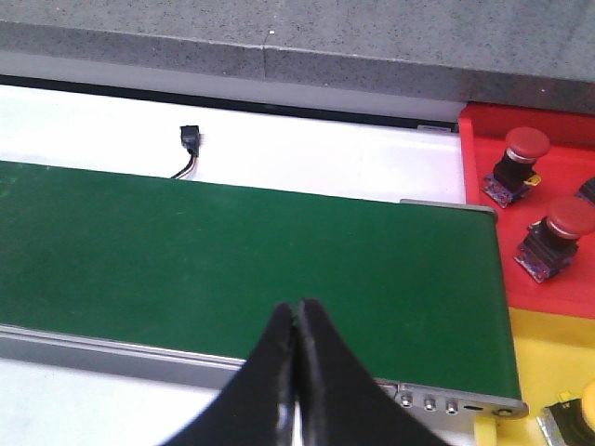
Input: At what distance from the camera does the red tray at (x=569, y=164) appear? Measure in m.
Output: It's roughly 0.495 m from the lens.
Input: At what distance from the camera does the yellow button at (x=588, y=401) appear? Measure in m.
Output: It's roughly 0.276 m from the lens.
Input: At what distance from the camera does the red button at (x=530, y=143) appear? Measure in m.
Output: It's roughly 0.409 m from the lens.
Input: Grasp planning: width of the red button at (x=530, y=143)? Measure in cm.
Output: About 3.6 cm, judging by the image.
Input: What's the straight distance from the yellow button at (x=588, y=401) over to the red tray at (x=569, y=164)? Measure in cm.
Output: They're about 29.8 cm apart.
